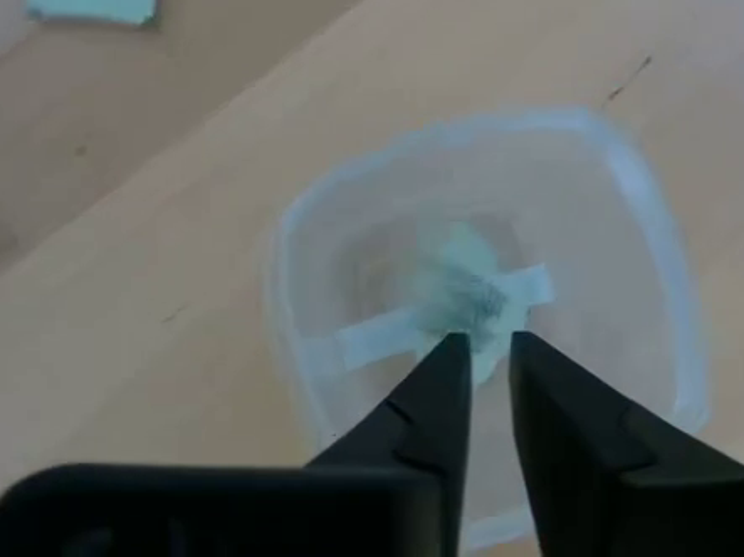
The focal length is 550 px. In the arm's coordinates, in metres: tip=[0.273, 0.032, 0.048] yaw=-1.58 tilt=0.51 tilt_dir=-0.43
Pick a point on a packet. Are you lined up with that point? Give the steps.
Packet: pixel (459, 281)
Going straight down, the gripper lands at: (415, 344)
Offset right in the image ≈ 0.013 m
Offset up in the image ≈ 0.019 m
Image right, in the arm's axes = (cos(yaw), sin(yaw)) = (cos(-1.58), sin(-1.58)) = (-0.009, -1.000)
Image up, in the arm's axes = (-sin(yaw), cos(yaw)) = (1.000, -0.009)
Move = offset right · image right + offset up · image up = 0.013 · (-0.009, -1.000) + 0.019 · (1.000, -0.009) = (0.019, -0.013) m
Goal = tip + move = (0.273, 0.032) + (0.019, -0.013) = (0.292, 0.019) m
Length of the move = √(0.019² + (-0.013)²) = 0.023 m
Lined up (within 0.02 m)? 0.023 ≥ 0.02, so no
